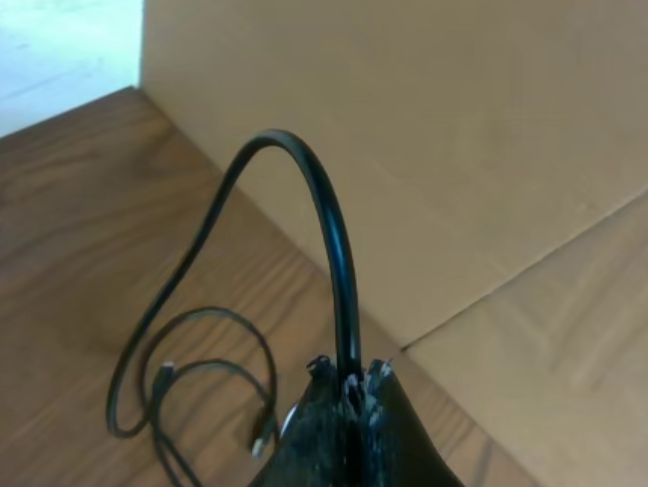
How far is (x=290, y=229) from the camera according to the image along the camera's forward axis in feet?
1.689

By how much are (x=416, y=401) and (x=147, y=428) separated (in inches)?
9.72

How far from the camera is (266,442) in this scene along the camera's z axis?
0.416m

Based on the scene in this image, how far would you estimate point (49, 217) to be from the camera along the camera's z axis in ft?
1.452

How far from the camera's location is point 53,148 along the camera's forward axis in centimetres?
47.5

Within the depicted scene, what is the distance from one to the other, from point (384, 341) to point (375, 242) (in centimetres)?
12.0

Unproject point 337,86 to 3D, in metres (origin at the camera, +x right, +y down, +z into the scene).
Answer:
(0.011, -0.118, 0.366)

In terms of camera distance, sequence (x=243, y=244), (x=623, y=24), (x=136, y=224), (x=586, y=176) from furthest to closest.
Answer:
(x=243, y=244) > (x=136, y=224) > (x=586, y=176) > (x=623, y=24)

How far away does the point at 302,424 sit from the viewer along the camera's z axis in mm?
76

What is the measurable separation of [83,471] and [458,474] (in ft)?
1.054

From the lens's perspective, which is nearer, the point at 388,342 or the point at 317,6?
the point at 317,6

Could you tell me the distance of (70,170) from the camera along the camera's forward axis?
471 millimetres

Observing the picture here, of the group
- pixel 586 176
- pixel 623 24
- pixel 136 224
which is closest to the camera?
pixel 623 24

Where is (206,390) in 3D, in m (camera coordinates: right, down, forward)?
(-0.098, 0.123, 0.419)

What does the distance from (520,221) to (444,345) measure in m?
0.173

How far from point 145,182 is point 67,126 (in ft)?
0.312

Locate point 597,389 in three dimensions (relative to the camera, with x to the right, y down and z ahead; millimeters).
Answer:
(213, 114, 374)

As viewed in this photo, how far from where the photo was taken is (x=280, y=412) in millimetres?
432

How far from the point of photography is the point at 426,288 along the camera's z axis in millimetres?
433

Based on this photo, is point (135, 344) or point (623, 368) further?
point (135, 344)

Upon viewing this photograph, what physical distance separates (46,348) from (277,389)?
0.188 m

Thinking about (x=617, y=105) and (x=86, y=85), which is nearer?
(x=617, y=105)

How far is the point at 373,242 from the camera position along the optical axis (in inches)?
17.41
